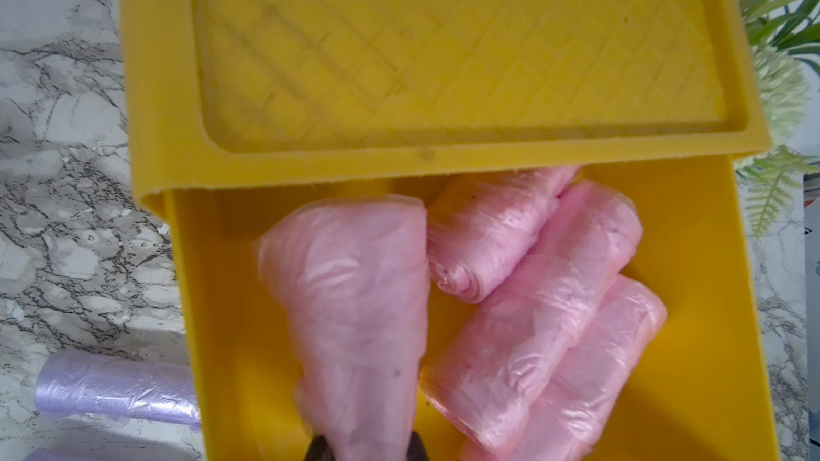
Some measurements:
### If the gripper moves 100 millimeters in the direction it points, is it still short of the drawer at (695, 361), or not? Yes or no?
No.

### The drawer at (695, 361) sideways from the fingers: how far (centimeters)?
Roughly 13.6 centimeters to the right for the drawer at (695, 361).

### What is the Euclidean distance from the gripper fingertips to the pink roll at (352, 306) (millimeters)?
Around 44 millimeters to the pink roll at (352, 306).

